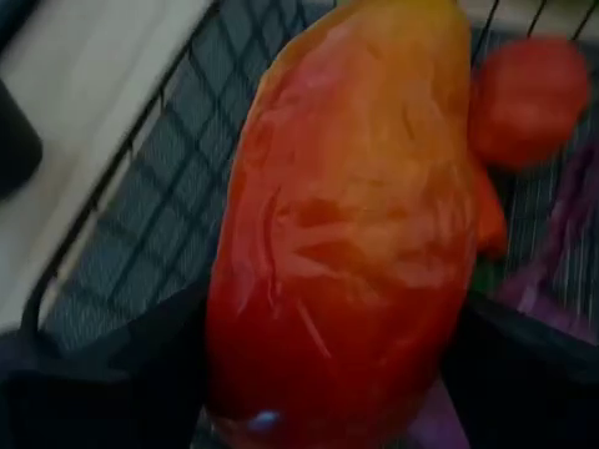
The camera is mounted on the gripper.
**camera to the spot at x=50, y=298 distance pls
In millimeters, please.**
258 mm.

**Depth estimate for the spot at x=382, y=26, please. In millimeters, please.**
81 mm.

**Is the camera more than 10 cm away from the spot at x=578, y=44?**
Yes.

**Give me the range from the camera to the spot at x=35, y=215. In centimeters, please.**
28.5 cm.

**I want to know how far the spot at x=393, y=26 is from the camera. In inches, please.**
3.2 in.

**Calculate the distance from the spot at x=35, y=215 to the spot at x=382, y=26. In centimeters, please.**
29.2 cm.

